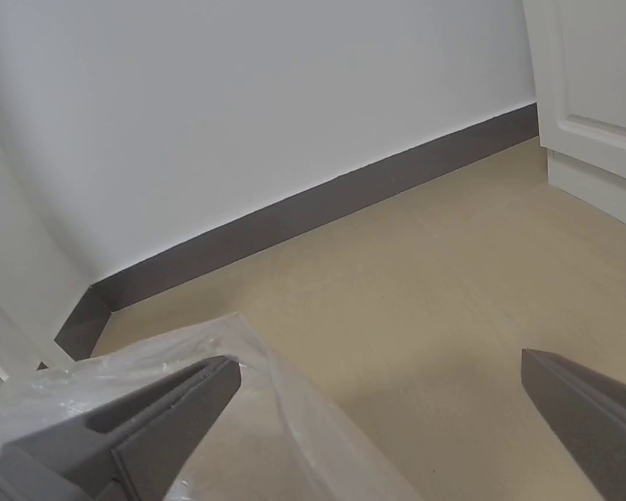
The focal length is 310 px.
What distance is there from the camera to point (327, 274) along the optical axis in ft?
1.811

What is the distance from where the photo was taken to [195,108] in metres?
0.547

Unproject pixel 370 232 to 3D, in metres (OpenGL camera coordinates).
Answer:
(0.115, 0.036, -0.603)

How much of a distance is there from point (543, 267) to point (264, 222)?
547mm

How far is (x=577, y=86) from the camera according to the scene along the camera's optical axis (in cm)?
28.4

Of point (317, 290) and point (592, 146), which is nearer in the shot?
point (592, 146)

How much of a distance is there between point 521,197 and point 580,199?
11.2cm

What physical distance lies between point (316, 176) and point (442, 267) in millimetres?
331

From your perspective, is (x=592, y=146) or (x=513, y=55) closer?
(x=592, y=146)

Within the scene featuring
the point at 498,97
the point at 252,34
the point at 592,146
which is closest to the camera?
the point at 592,146

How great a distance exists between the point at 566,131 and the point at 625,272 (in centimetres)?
23.8

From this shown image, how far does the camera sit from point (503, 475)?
207 millimetres

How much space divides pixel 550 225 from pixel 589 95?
215mm

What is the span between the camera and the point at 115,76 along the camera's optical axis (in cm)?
49.6

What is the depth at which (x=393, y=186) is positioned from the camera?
661mm

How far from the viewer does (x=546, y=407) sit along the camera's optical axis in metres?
0.070

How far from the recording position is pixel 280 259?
65.5 centimetres

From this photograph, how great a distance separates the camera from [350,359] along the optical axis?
389 millimetres

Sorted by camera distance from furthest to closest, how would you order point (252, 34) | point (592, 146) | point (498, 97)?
point (498, 97)
point (252, 34)
point (592, 146)

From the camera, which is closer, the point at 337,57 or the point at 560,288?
the point at 560,288

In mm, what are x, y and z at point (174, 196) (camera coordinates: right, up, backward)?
(-299, 108, -636)

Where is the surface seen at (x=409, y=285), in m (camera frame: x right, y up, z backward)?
(0.144, -0.055, -0.445)

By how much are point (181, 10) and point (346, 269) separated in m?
0.566
